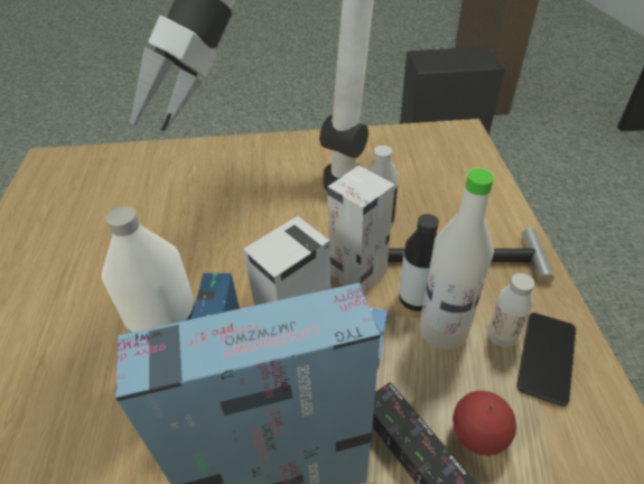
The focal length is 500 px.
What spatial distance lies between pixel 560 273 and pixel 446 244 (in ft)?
1.13

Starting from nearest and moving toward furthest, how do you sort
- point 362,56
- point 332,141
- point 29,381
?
point 29,381, point 362,56, point 332,141

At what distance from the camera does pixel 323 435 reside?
50.9 cm

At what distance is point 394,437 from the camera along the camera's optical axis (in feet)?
2.07

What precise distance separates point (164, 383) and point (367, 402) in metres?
0.20

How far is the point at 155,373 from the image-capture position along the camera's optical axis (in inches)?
15.31

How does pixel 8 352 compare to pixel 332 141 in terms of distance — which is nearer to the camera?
pixel 8 352

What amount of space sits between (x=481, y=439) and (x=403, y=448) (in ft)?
0.31

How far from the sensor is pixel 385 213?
2.497 feet

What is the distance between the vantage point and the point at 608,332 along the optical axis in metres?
1.80

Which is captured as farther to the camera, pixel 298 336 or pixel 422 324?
pixel 422 324

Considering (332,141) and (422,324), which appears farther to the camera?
(332,141)

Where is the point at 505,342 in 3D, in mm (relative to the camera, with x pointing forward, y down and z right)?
(755, 150, 276)

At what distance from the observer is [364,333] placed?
0.41 meters

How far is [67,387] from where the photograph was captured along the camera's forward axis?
0.74 metres

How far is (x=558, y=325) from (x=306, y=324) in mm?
528

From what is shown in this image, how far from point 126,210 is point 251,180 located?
1.776 feet

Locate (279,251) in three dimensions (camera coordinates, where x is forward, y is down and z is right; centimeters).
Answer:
(66.8, 1.2, -5.6)

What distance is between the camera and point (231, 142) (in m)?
1.17

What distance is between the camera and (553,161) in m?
2.51

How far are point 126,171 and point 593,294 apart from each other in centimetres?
171.6

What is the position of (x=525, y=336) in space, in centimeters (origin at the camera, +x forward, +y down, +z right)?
(76.8, 14.4, 31.1)

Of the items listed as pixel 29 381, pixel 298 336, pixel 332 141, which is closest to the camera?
pixel 298 336
